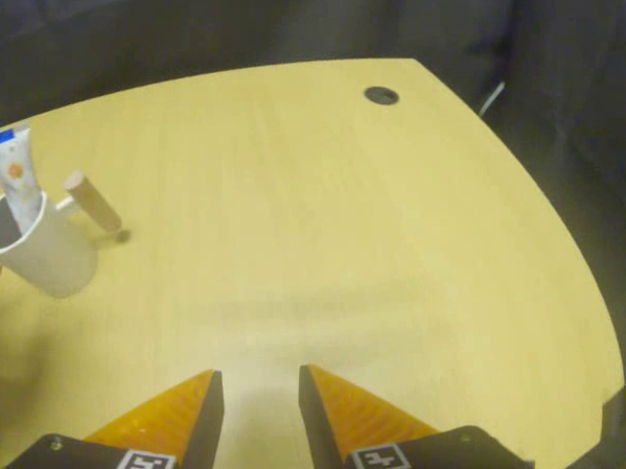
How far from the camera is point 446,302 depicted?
284 mm

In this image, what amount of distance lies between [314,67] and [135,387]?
1.859ft

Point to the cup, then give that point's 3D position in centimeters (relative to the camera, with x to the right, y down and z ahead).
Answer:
(37, 247), at (-21.4, 1.5, 19.8)

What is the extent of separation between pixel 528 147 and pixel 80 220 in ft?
2.388

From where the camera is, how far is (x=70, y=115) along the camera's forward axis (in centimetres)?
42.5

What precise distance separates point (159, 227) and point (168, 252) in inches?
1.39

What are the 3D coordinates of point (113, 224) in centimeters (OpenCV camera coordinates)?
(-18.0, -0.9, 26.6)

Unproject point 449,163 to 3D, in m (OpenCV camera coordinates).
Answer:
(0.172, -0.096, 0.383)

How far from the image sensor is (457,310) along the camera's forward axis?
0.279 meters

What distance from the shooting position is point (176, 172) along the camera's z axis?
0.351 metres

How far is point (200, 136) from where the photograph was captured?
0.389 metres

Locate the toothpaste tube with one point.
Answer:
[14, 168]

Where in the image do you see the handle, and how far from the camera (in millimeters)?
(94, 202), 236 millimeters

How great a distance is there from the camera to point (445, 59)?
58.4cm

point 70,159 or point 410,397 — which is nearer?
point 410,397

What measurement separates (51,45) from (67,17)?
0.070 metres

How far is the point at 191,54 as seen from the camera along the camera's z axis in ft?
1.558

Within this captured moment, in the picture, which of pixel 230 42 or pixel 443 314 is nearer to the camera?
pixel 443 314

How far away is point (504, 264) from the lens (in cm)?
30.8
